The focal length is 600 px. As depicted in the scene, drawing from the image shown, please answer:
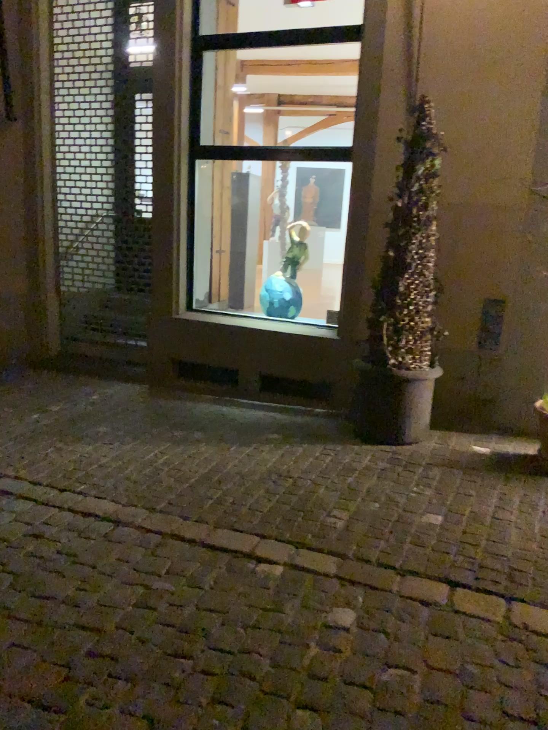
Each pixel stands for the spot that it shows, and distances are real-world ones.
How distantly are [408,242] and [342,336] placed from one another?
111 cm

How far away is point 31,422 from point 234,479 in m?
1.84

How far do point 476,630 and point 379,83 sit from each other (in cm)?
358

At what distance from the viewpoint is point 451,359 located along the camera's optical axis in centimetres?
439

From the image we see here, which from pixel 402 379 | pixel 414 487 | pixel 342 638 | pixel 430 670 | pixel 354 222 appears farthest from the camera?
pixel 354 222

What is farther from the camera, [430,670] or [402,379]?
[402,379]

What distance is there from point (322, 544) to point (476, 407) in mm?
2061

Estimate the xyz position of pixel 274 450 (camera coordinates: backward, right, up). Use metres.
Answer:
(-3.86, 0.01, -0.60)

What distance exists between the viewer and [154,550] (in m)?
2.76

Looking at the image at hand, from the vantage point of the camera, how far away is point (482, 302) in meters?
4.24

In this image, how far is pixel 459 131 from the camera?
4.10 m

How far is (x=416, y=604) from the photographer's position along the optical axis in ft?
7.81

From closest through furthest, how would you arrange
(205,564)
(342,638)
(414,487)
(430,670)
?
(430,670), (342,638), (205,564), (414,487)

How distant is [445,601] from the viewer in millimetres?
2398

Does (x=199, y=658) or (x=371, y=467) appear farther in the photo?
(x=371, y=467)

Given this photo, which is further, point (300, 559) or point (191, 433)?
point (191, 433)

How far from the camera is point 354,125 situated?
4.41 metres

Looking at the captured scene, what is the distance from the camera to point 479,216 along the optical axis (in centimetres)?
414

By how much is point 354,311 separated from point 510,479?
177cm

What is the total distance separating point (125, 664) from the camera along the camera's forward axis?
6.59ft

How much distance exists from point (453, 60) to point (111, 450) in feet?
11.3

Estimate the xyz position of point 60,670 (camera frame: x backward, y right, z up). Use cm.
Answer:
(-197, -69, -102)

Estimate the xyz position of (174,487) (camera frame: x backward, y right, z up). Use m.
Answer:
(-3.39, -0.55, -0.73)
